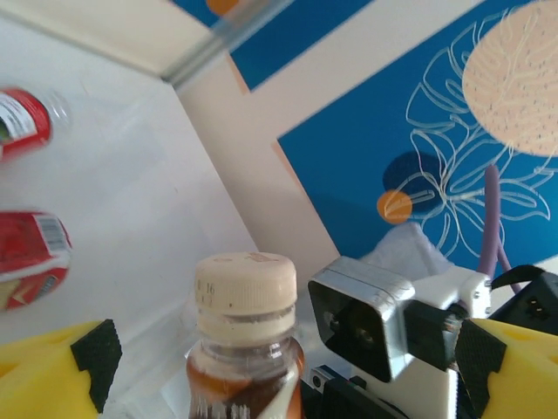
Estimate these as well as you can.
**Question:** what's the x/y/z offset of the gold-labelled bottle from the fingertips in inches? camera axes: x right, y down, z forward
**Answer:** (-0.4, 0.4, 0.1)

**Question:** Give the position of the white label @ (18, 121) in the camera frame (x right, y down, z forward), in inches.
**Answer:** (-8.4, -2.8, 11.0)

